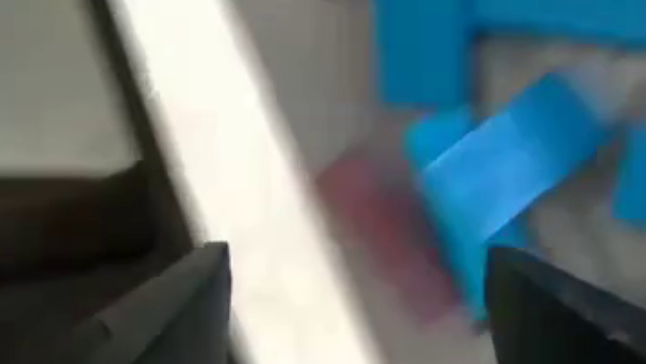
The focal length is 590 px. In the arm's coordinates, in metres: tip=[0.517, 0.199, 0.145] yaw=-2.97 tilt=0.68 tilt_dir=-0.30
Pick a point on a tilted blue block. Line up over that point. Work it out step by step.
Tilted blue block: pixel (510, 164)
Where the gripper would land: (521, 208)
Error right in the image ≈ -0.005 m
Error up in the image ≈ 0.015 m
Image right, in the arm's axes = (cos(yaw), sin(yaw)) = (cos(-2.97), sin(-2.97)) = (-0.985, -0.171)
Image up, in the arm's axes = (-sin(yaw), cos(yaw)) = (0.171, -0.985)
Move = error right · image right + error up · image up = -0.005 · (-0.985, -0.171) + 0.015 · (0.171, -0.985) = (0.007, -0.014) m
Target = tip + move = (0.517, 0.199) + (0.007, -0.014) = (0.524, 0.185) m
Length of the move = √(0.007² + (-0.014)²) = 0.016 m
Lined up to begin with (within 0.02 m)? 0.016 < 0.02, so yes
